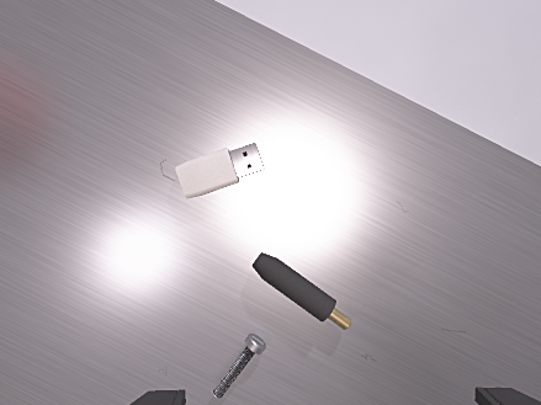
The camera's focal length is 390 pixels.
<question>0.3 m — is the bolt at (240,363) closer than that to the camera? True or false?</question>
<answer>true</answer>
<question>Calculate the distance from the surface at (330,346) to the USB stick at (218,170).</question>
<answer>They're about 0.093 m apart.</answer>
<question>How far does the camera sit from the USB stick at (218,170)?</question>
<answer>Somewhere near 0.162 m.</answer>
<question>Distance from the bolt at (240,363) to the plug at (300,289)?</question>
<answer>About 0.043 m apart.</answer>
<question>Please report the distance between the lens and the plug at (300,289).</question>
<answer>That's 0.160 m.</answer>
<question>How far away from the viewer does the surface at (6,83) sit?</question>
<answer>About 0.170 m from the camera.</answer>
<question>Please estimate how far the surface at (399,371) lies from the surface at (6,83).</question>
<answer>Roughly 0.216 m.</answer>
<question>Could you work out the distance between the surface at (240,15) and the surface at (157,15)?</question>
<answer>Roughly 0.036 m.</answer>
